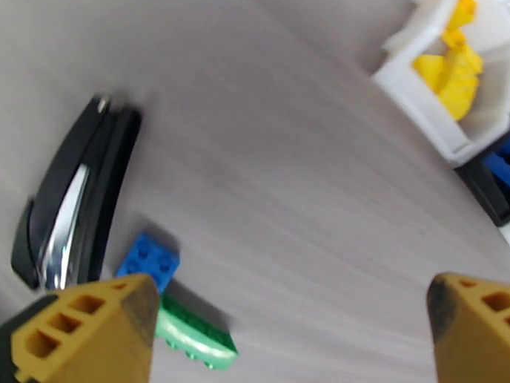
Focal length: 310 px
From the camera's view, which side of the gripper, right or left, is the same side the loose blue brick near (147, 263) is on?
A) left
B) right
A
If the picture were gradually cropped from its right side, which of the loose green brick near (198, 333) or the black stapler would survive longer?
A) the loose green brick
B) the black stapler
B
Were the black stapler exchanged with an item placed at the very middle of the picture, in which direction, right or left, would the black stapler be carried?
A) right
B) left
A
